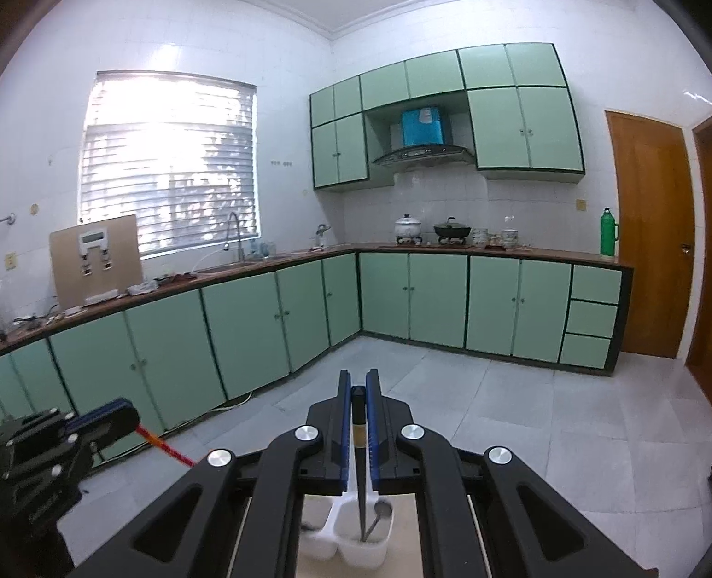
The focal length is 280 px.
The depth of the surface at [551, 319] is 1.54 metres.
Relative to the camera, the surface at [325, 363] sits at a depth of 2.03 metres.
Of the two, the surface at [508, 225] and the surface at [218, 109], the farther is the surface at [508, 225].
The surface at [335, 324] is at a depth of 2.19 metres.
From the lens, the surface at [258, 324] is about 1.59 metres away.
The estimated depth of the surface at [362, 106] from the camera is 2.11 metres.
